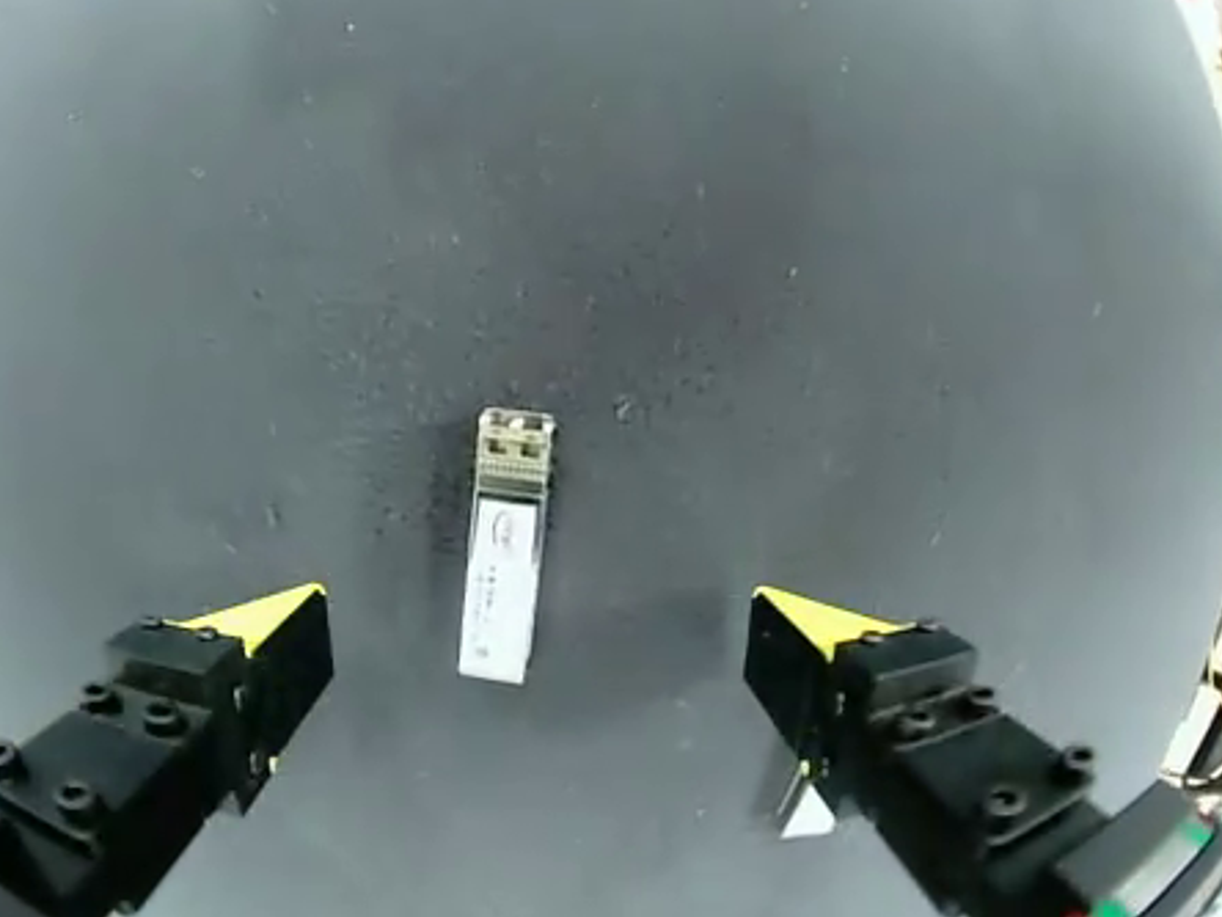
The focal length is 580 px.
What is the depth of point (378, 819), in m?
0.113
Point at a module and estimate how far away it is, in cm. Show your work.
Position in the image: (502, 582)
Edges: (470, 543), (544, 549)
Span in the image = sqrt((544 - 470)^2 + (549 - 543)^2) = 74 px
Actual span: about 1.4 cm
Depth = focal length * actual span / span in the image = 580 * 1.4 / 74 = 11.0 cm
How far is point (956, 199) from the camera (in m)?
0.110
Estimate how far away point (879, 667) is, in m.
0.063
